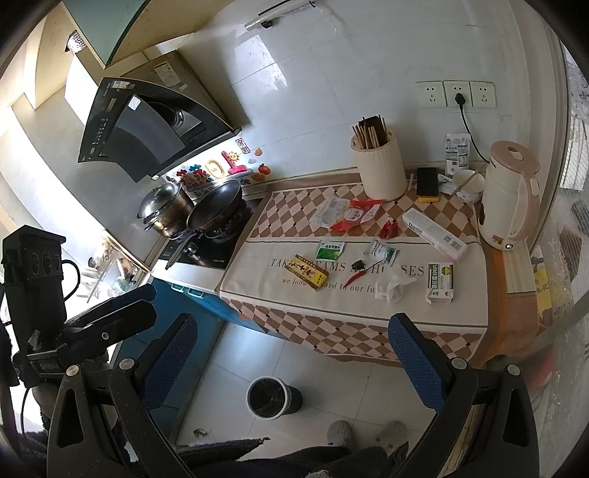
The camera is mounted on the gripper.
- Would you say the black bin sits under 60 cm away from the camera?
= No.
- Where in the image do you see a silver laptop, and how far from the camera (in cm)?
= No silver laptop in view.
- At which pixel can you see a yellow box, and how far away, in cm?
= (306, 272), 63.3 cm
- Do you have the crumpled white tissue in sight?
= Yes.
